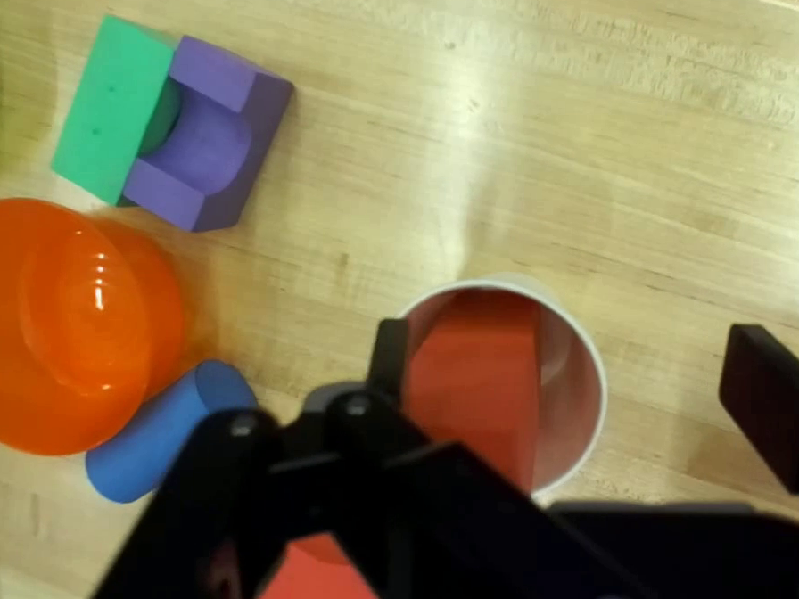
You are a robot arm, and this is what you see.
When the white cup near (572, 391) is spotted before the blue cylinder near (132, 460) during a straight side-to-side glance across the photo, toward which side, right or left, is the glance moving?
left

Suppose the white cup slid a tiny bit right within the picture. Would its on-screen distance from the green block near (127, 97) grow?
yes

